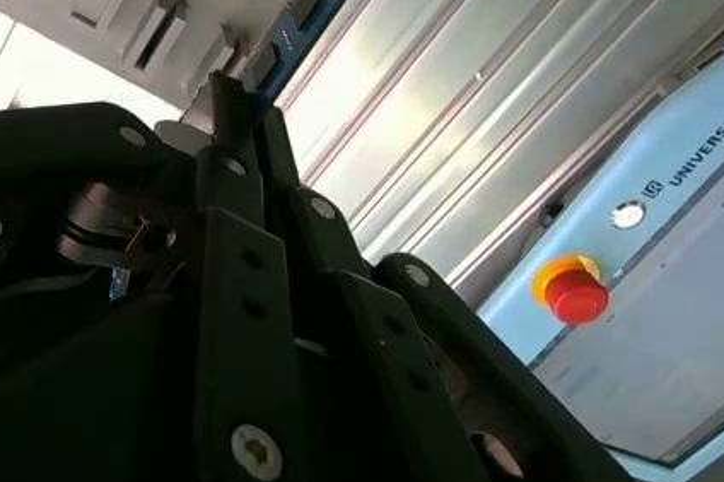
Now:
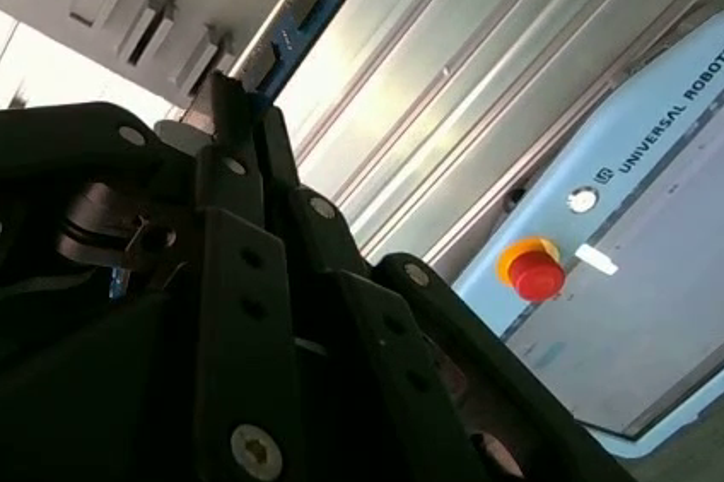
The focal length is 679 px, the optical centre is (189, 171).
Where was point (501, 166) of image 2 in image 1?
[533, 180]
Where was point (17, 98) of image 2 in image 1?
[15, 102]
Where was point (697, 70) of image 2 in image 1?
out of view
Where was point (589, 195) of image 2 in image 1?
[636, 210]
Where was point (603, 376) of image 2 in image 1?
[642, 401]
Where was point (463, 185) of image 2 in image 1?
[495, 198]
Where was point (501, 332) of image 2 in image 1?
[534, 355]
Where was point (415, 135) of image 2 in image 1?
[445, 145]
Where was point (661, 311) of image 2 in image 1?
[707, 333]
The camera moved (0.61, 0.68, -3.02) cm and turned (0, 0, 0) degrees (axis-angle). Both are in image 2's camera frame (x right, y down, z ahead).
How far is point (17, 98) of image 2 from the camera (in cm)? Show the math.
Match in image 1: (15, 102)
Lens distortion: small
With the camera's turn undone = (15, 102) rotated by (0, 0, 0) degrees = (15, 102)
Disparity in y = 102 - 98 = 4 px, too small to triangulate
Depth: about 38.9 cm
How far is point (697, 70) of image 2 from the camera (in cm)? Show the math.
Match in image 1: out of view, so can't triangulate
Depth: about 33.8 cm
